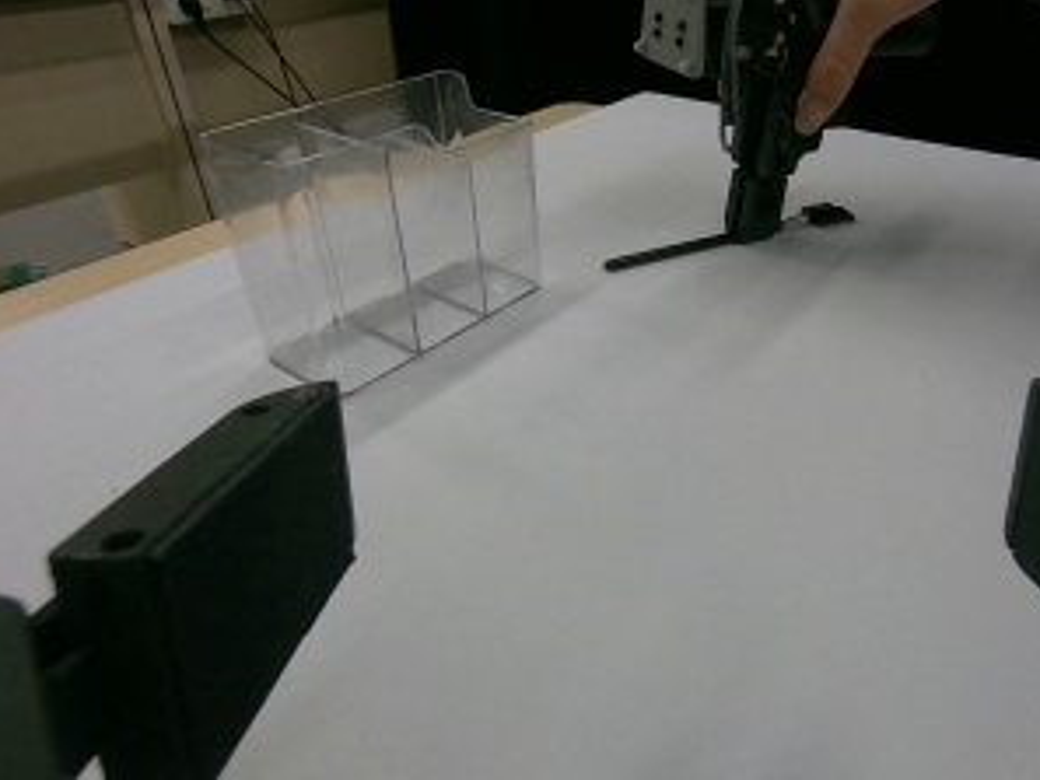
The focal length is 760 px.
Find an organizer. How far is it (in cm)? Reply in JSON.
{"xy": [369, 183], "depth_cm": 28.5}
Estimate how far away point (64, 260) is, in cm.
194.8
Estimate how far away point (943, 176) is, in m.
0.53
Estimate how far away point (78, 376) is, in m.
0.33
